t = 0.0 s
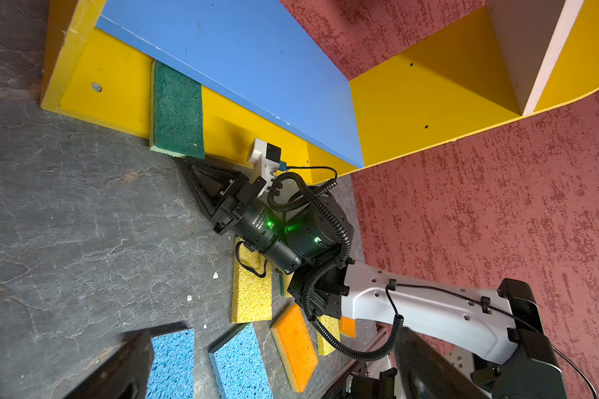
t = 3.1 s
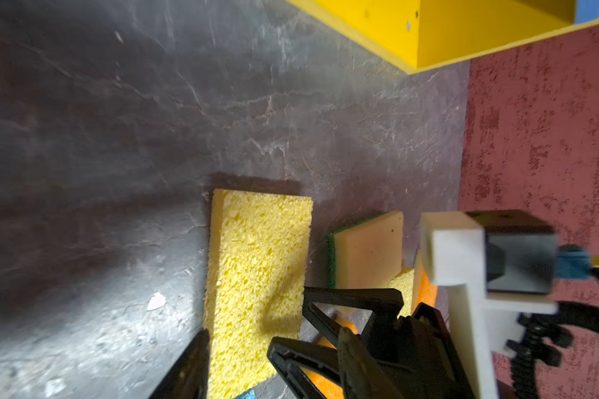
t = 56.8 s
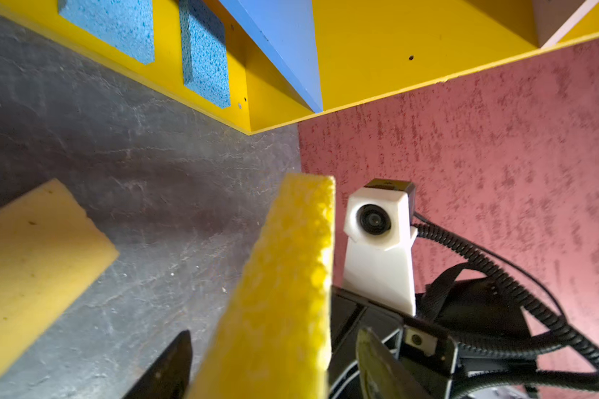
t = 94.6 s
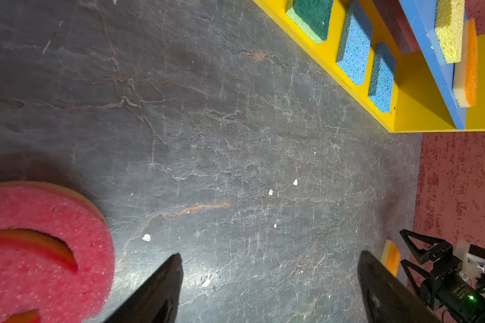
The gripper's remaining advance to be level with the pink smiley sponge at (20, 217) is 2.4cm.
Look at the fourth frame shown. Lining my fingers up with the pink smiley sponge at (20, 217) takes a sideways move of 13.1cm left.
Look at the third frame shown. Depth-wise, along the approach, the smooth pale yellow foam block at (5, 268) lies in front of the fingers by 5.4cm.
